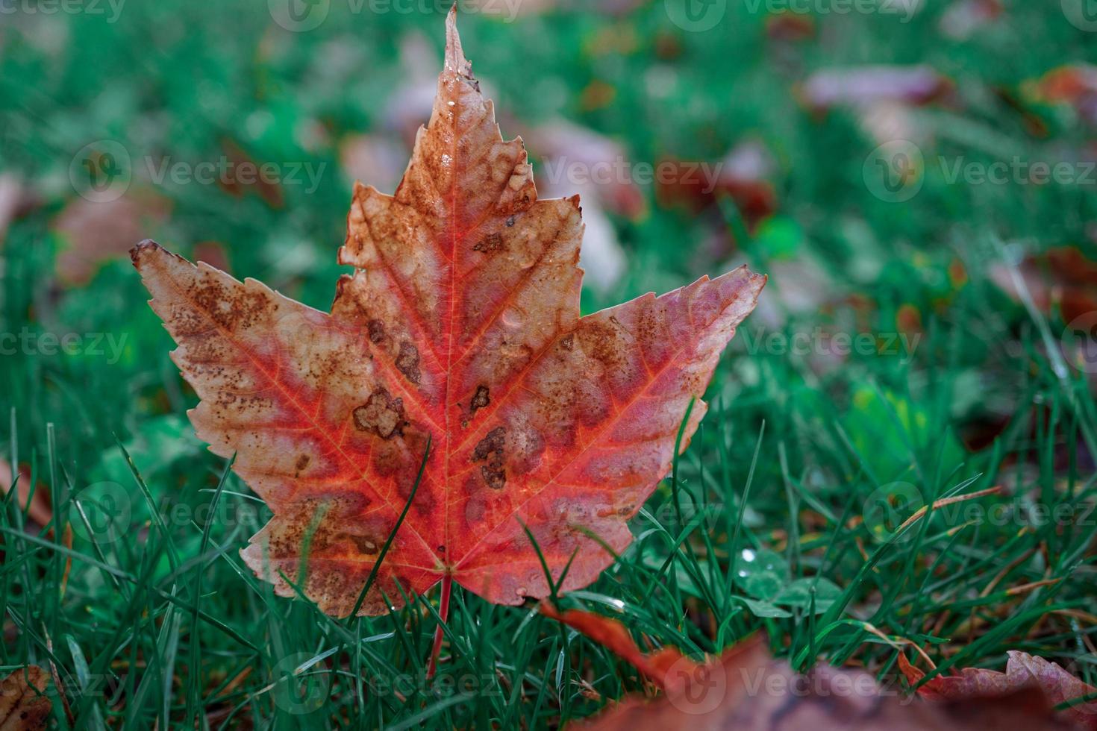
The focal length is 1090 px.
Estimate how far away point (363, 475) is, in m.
0.16
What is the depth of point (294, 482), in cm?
15.9
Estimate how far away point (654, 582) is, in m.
0.17
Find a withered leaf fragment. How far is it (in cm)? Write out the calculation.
Location: (445, 380)
Endpoints: (194, 415), (730, 336)
Size in pixels = √((730 - 194)² + (415 - 336)²) = 542 px
True size ≈ 8.0 cm
Distance from the camera = focal length · true size / size in pixels = 1090 · 8.0 / 542 = 16.1 cm
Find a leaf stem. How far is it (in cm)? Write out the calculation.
Location: (439, 629)
Endpoints: (430, 677), (448, 574)
Size in pixels = √((448 - 430)² + (677 - 574)²) = 105 px
True size ≈ 1.6 cm
Distance from the camera = focal length · true size / size in pixels = 1090 · 1.6 / 105 = 16.6 cm
